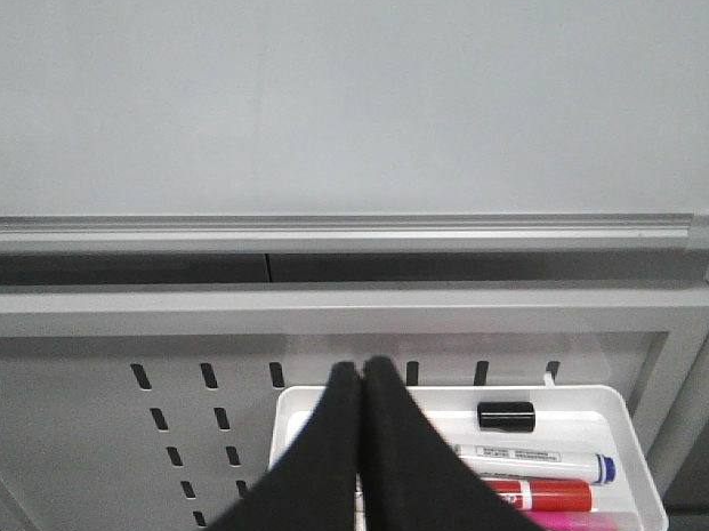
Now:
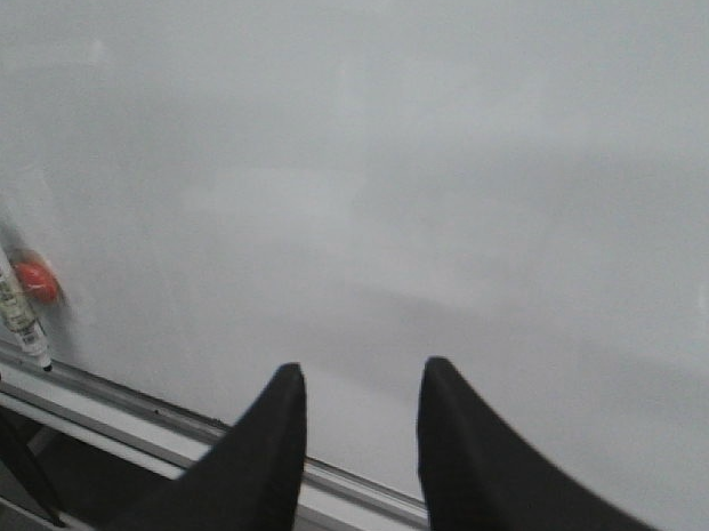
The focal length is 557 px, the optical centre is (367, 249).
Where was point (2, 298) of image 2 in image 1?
out of view
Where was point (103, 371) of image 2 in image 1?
out of view
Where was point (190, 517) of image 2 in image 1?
on the gripper
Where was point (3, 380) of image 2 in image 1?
out of view
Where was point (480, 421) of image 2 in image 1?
on the gripper
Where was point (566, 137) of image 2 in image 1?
out of view
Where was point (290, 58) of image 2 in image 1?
out of view
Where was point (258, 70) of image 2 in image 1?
out of view
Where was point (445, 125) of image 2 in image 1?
out of view
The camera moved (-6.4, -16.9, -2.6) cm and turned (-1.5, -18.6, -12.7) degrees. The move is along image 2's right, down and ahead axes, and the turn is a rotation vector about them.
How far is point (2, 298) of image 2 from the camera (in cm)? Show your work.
Match in image 1: out of view, so can't triangulate
Depth by eye ≈ 32.9 cm
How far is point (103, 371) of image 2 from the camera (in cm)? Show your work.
Match in image 1: out of view, so can't triangulate
Depth by eye ≈ 37.3 cm
